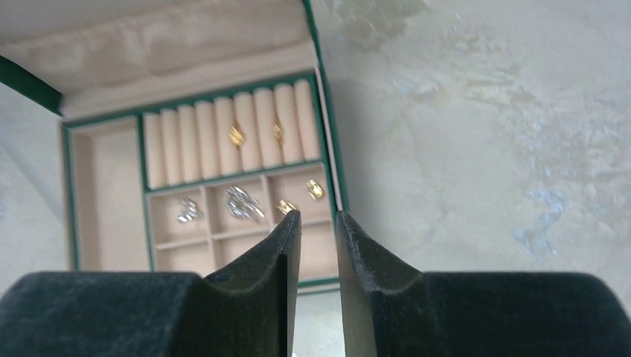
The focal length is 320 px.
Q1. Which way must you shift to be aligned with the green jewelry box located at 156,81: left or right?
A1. left

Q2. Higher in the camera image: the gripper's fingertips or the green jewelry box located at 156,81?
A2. the green jewelry box located at 156,81

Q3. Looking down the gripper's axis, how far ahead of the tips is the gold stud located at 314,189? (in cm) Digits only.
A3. 7.1

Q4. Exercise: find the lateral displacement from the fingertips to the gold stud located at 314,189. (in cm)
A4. 0.4 to the left

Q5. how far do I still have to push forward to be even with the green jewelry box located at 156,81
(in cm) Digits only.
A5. 14.5

